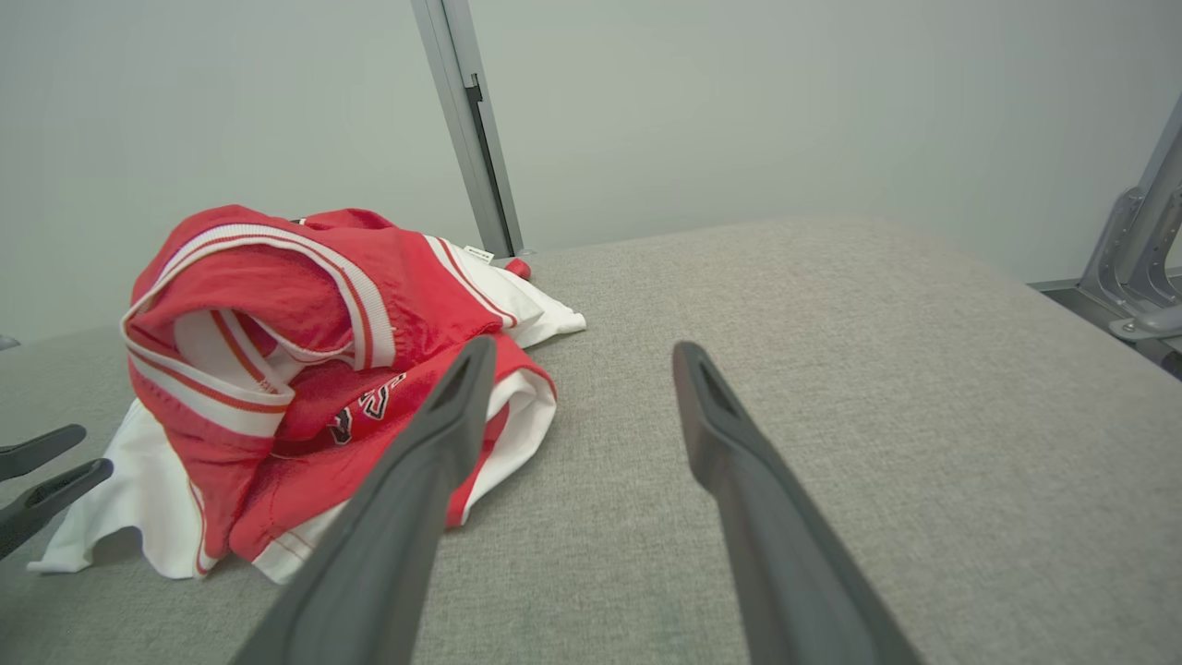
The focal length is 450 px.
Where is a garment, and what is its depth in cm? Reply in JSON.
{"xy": [301, 321], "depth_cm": 17.8}
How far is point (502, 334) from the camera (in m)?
0.237
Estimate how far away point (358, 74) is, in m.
0.576
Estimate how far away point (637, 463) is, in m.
0.205
